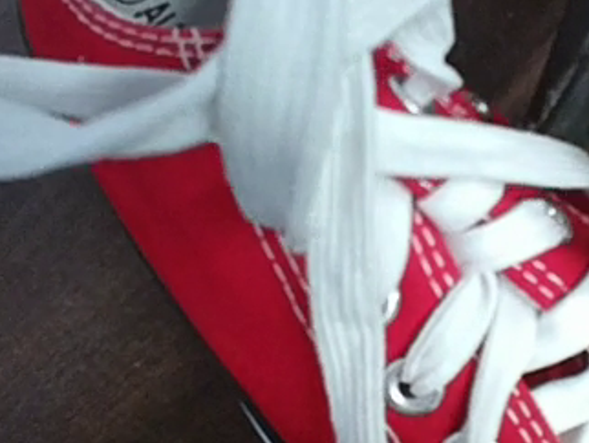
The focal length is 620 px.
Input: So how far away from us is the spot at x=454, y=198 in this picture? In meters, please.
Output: 0.092m
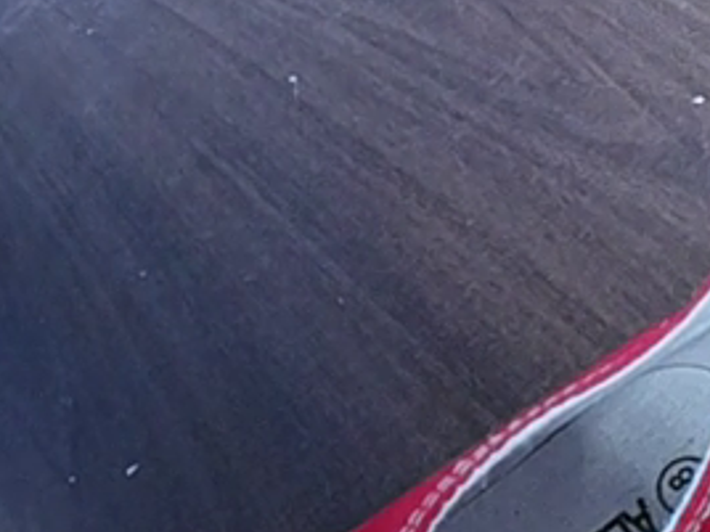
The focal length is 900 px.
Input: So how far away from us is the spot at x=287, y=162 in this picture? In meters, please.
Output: 0.300m
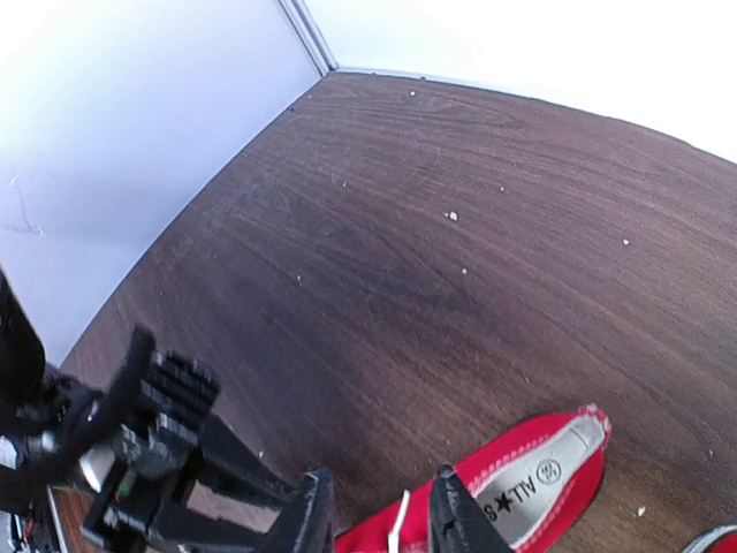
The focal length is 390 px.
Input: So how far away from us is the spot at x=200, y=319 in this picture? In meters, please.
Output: 0.360m
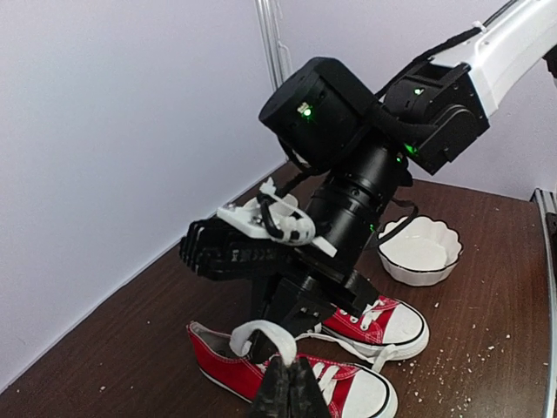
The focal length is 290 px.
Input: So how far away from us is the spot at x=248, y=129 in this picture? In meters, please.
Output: 0.770m
